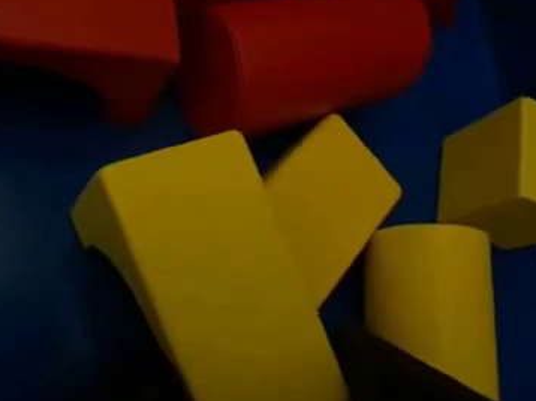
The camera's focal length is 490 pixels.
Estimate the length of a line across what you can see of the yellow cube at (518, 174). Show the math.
True span ≈ 4.7 cm
Opposite edges: (517, 99), (520, 247)
Span in the image = √((520 − 517)² + (247 − 99)²) = 148 px
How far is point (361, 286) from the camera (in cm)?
13.8
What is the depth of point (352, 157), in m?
0.12
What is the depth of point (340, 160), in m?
0.12
